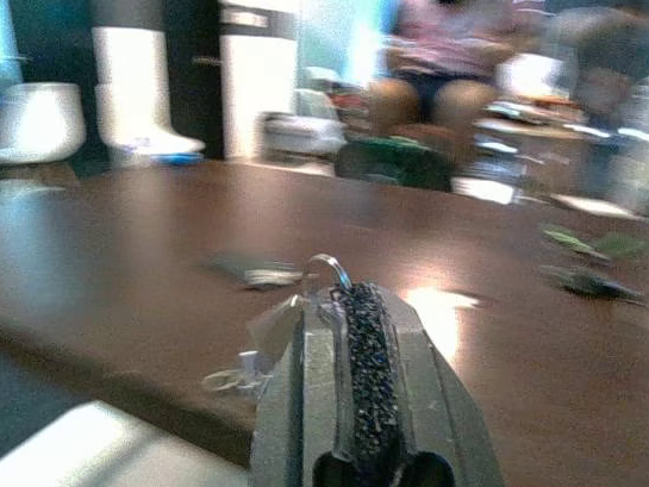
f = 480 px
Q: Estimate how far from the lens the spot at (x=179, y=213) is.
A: 31.8 inches
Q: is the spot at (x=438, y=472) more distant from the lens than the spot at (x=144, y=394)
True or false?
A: false
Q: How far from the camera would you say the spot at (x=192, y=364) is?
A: 15.7 inches
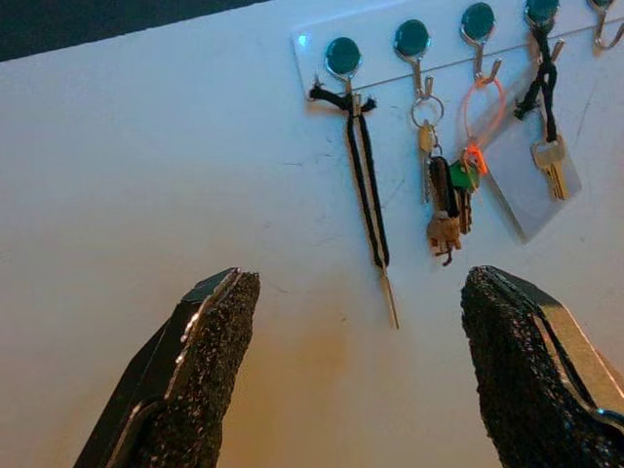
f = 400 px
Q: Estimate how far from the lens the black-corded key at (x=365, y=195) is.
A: 9.5 inches
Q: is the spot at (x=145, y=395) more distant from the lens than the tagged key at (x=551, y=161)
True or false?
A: false
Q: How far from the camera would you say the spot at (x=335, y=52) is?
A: 8.6 inches
